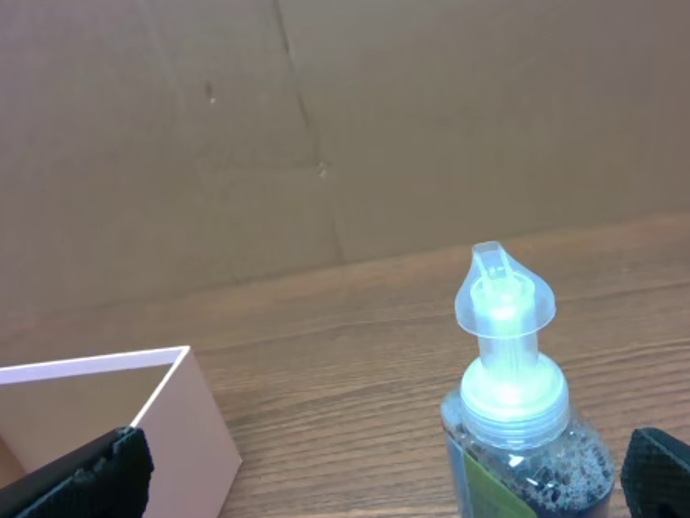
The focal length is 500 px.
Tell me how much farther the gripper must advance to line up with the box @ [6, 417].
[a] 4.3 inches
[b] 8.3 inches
b
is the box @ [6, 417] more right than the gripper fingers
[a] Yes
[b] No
b
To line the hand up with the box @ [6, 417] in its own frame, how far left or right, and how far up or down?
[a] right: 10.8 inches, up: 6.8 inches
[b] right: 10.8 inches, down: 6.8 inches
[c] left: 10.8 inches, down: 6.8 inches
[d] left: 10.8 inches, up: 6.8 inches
c
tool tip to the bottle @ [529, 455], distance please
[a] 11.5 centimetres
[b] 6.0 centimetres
a
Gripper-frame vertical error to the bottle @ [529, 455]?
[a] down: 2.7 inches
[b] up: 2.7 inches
a
